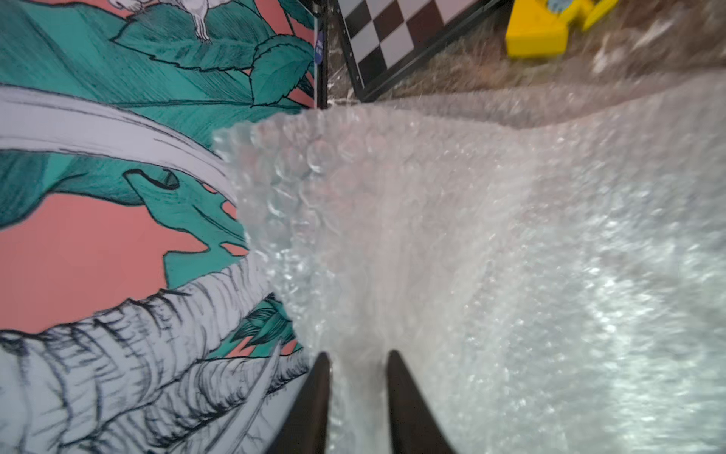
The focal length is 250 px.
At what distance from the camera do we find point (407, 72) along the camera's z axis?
288 millimetres

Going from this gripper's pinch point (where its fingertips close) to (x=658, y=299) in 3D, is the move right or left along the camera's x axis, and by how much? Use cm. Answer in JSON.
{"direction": "right", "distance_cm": 20.4}

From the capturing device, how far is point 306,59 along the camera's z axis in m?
0.433

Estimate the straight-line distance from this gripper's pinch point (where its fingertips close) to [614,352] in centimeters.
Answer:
20.8

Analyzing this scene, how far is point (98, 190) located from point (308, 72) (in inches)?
13.04

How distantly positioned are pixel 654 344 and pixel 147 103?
1.512 ft

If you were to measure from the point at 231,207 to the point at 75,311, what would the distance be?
0.158 m

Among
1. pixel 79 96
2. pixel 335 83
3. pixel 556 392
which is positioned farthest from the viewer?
pixel 335 83

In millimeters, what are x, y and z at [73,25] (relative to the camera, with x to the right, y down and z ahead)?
(-242, -156, 217)

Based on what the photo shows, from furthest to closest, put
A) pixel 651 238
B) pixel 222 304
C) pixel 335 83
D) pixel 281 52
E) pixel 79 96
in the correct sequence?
pixel 281 52 → pixel 335 83 → pixel 222 304 → pixel 79 96 → pixel 651 238

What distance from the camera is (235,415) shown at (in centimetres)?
31.3

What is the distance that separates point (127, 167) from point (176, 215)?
0.058 meters

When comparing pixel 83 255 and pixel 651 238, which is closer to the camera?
pixel 651 238

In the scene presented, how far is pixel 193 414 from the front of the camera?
27.5cm

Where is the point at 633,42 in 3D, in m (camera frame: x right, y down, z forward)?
(0.208, -0.124, 0.191)

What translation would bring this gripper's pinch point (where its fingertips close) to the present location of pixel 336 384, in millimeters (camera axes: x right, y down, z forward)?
(-14, 55, 79)

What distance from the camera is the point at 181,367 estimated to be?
26.8 cm

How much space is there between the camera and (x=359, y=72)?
30.3 cm

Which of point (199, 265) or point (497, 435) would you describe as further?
point (199, 265)

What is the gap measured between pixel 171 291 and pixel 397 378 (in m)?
0.277

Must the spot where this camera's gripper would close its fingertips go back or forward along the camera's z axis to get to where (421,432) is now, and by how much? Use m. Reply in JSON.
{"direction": "back", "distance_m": 0.035}

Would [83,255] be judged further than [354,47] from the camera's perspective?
No

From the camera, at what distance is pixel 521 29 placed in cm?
20.9

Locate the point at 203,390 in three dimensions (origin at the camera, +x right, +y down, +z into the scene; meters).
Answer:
(-0.171, 0.179, 0.285)

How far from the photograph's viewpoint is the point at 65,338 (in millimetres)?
203

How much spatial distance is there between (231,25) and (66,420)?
16.30 inches

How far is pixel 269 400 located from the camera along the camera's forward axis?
35.2cm
